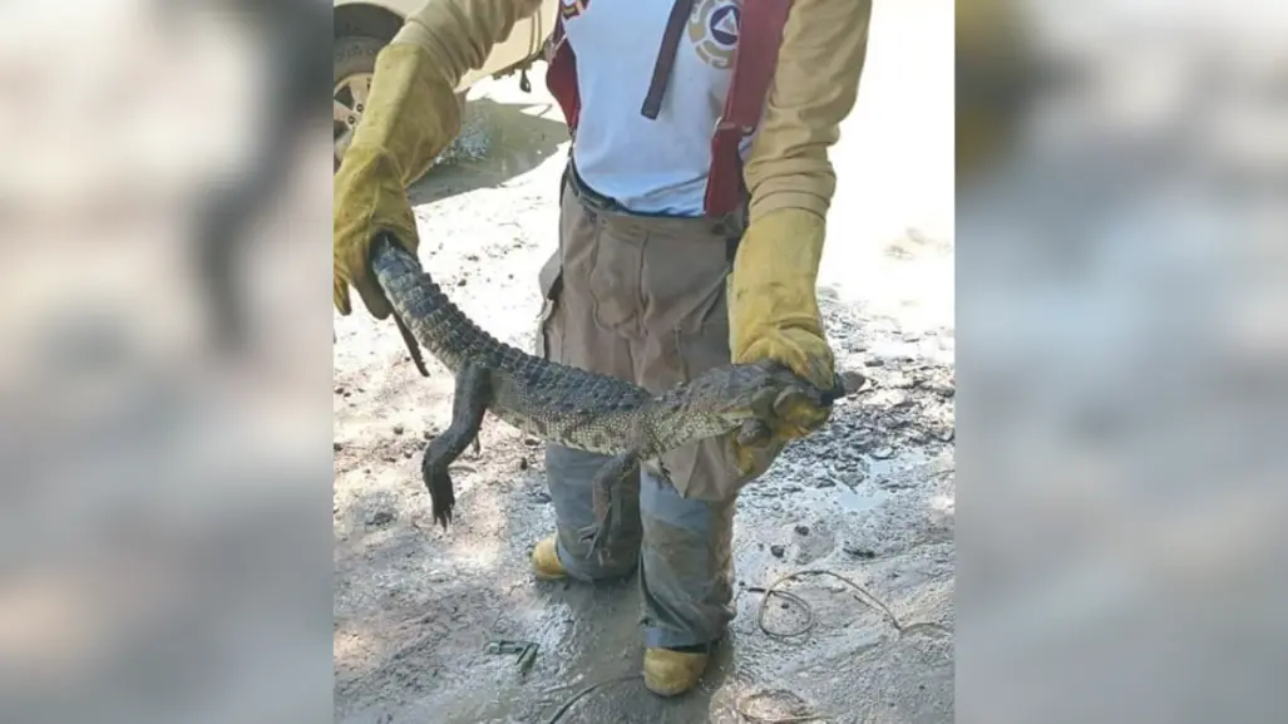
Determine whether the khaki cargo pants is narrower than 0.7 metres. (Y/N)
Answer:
Y
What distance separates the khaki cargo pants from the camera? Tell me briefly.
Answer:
The distance between the lens and the khaki cargo pants is 2.82 metres.
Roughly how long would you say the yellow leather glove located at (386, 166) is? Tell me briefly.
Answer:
Measured along its longest side, the yellow leather glove located at (386, 166) is about 0.46 metres.
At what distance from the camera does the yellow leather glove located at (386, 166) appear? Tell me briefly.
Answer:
The z-distance from the camera to the yellow leather glove located at (386, 166) is 2.70 metres.
